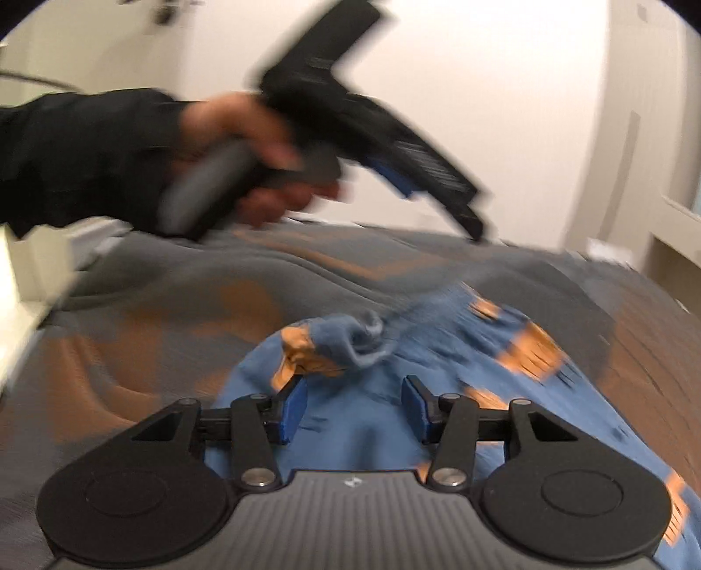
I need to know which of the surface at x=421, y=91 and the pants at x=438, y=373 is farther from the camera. the surface at x=421, y=91
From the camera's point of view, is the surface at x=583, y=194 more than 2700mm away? no
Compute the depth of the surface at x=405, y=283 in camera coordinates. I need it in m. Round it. ~0.36m
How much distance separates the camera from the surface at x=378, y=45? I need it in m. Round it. ~0.97m
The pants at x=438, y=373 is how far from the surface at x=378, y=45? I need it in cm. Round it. ~131cm
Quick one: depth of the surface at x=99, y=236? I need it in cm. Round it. ~32cm
